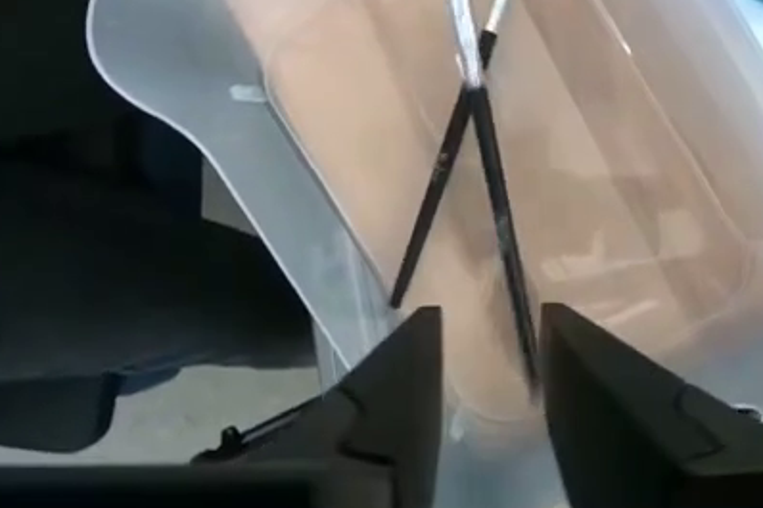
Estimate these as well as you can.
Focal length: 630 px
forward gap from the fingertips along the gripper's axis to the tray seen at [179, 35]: 10 centimeters
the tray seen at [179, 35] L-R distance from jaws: left 9 centimeters
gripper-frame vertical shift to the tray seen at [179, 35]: up 5 centimeters
